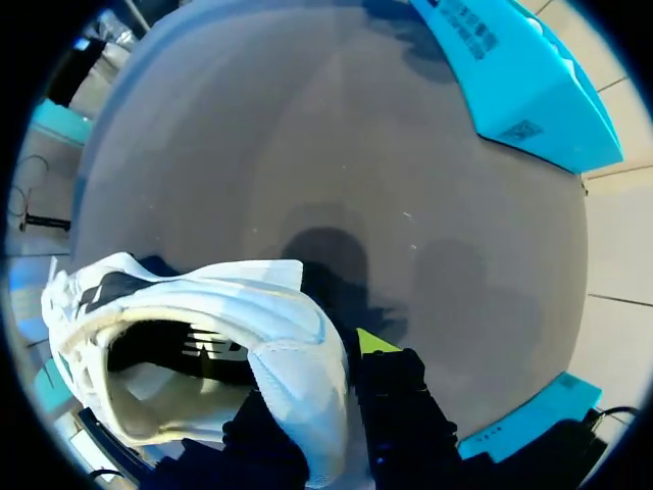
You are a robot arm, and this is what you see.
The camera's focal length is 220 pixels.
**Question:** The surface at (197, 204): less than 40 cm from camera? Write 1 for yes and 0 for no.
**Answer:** 1

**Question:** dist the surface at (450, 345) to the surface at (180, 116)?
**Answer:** approx. 37.5 cm

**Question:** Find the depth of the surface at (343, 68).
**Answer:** approx. 16.4 cm

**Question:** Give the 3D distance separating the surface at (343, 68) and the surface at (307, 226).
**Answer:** approx. 17.2 cm

